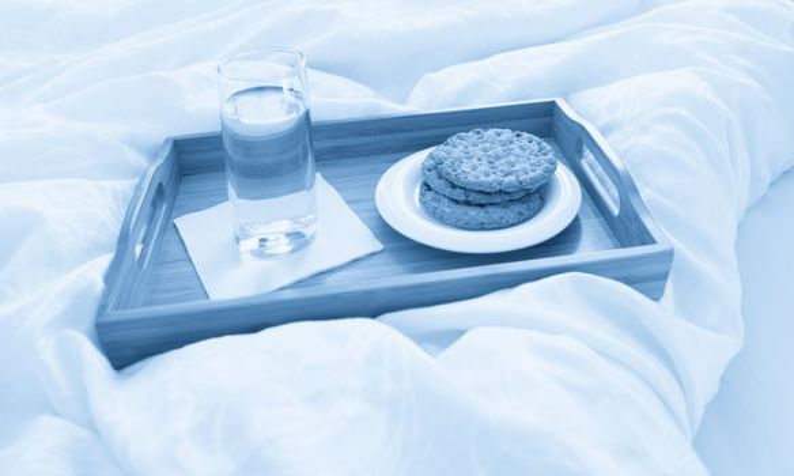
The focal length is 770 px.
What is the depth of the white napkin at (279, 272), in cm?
81.3
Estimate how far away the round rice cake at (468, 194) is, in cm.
80.9
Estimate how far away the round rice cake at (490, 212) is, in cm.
80.4
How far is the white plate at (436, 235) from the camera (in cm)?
81.3
